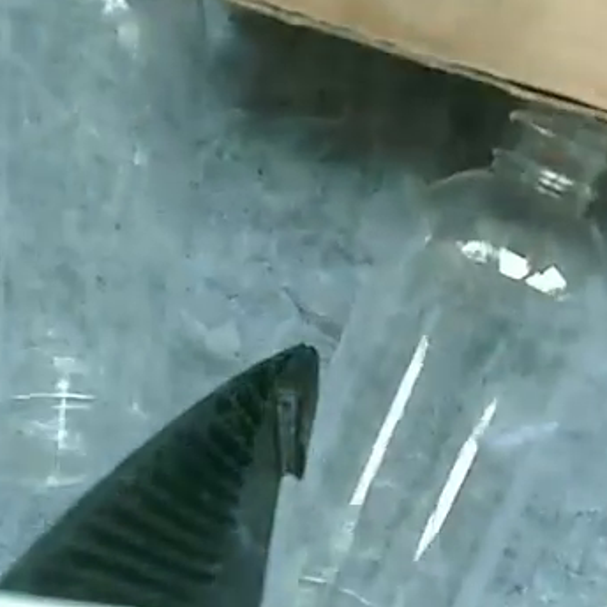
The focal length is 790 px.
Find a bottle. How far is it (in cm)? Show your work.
Pixel: (452, 433)
Edge pixels: (340, 342), (553, 440)
Apparent span = √((553 − 340)² + (440 − 342)²) = 234 px
Physical span ≈ 4.8 cm
Depth = focal length × physical span ÷ apparent span = 790 × 4.8 ÷ 234 = 16.2 cm
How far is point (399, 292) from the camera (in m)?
0.160
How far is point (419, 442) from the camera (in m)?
0.165
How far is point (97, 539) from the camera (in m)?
0.085
